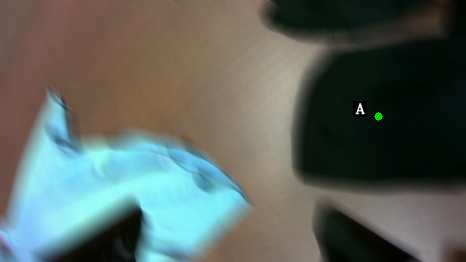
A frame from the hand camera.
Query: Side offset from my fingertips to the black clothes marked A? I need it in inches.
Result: 4.4 in to the right.
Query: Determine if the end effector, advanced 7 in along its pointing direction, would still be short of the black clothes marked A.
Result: No.
